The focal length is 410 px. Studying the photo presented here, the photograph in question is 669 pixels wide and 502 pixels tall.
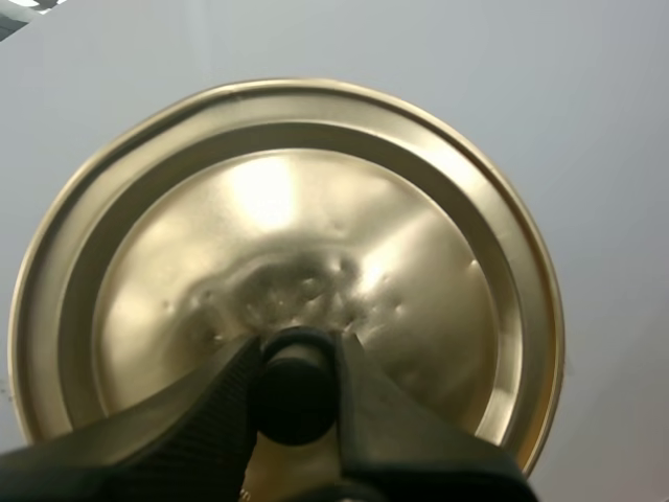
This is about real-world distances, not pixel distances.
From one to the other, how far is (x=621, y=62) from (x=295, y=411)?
0.32 meters

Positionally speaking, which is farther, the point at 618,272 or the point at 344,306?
the point at 618,272

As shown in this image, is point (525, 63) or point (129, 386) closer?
point (129, 386)

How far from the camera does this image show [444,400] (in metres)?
0.14

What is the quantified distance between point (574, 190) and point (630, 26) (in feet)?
0.39

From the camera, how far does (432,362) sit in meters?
0.14

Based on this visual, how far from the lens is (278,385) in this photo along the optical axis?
0.363 feet

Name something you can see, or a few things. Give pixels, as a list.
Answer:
- golden lid (281, 251)

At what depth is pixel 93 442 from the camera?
0.07 metres

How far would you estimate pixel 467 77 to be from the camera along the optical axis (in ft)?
0.90

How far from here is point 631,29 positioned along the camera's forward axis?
0.28 meters

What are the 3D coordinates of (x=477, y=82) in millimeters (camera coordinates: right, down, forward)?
(92, -114, 274)

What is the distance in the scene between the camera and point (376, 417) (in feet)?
0.23

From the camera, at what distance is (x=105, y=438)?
0.217 feet

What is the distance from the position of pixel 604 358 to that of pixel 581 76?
7.77 inches

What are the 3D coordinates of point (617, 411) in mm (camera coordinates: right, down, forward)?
(193, 113, 282)

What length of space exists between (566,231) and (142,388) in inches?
10.69
